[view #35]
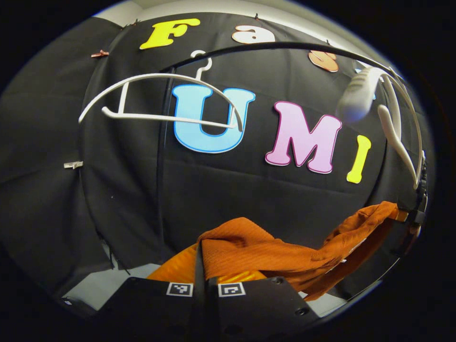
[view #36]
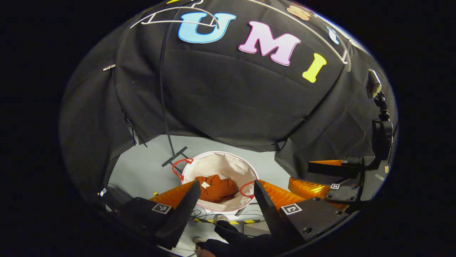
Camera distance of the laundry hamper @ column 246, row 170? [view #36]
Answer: ~0.658 meters.
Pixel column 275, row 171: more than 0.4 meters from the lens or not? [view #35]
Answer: Yes.
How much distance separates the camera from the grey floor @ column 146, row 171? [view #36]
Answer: ~0.833 meters.
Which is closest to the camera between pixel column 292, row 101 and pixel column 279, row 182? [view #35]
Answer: Pixel column 292, row 101.
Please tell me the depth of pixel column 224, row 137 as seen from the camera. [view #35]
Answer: ~0.571 meters.
